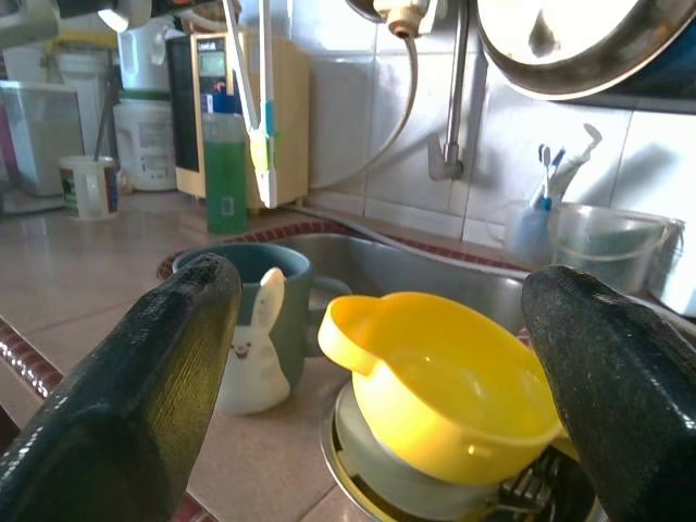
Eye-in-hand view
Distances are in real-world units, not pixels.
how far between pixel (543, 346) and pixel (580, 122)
0.562m
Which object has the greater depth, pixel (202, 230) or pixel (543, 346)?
pixel (202, 230)
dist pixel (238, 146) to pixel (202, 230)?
0.140m
